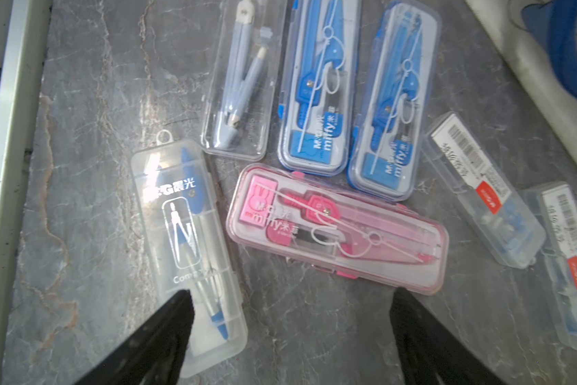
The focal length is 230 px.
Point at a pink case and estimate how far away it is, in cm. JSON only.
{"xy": [338, 230], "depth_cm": 15.9}
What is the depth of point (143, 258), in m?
0.149
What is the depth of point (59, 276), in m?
0.139
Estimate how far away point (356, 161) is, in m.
0.171
